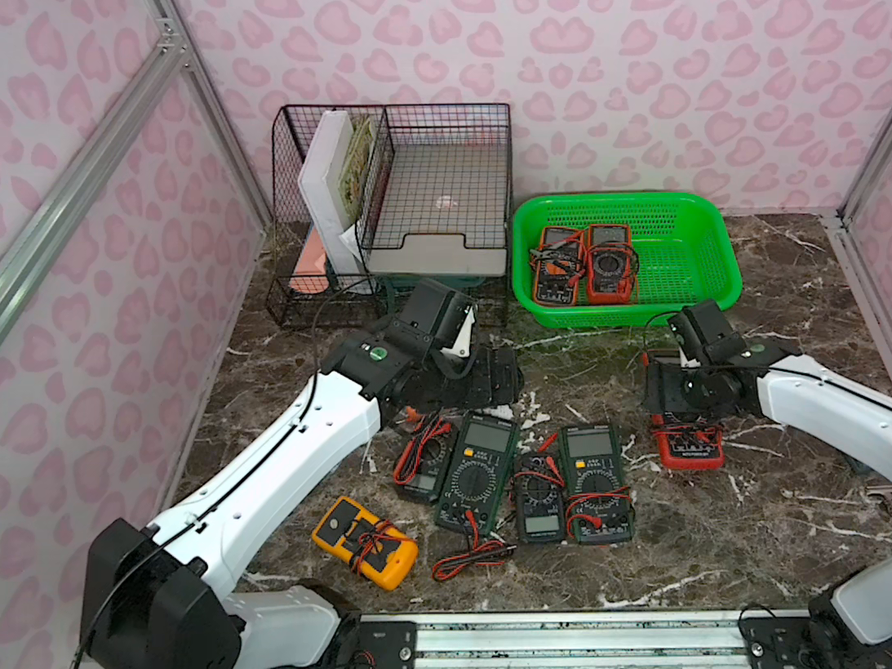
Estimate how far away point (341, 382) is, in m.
0.532
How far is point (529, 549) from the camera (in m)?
0.829
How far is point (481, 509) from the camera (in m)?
0.842
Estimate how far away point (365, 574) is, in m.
0.784
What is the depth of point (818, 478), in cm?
89.3
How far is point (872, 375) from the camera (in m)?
1.000
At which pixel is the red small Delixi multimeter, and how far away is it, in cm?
(609, 247), 109.6 cm
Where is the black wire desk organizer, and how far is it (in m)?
(357, 194), 1.000 m
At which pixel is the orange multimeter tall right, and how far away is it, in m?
(559, 256), 1.098 m
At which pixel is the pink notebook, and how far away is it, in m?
(312, 275), 1.048 m
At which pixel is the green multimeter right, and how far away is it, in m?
(600, 507), 0.832 m
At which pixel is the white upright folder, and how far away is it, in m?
(336, 177), 0.965 m
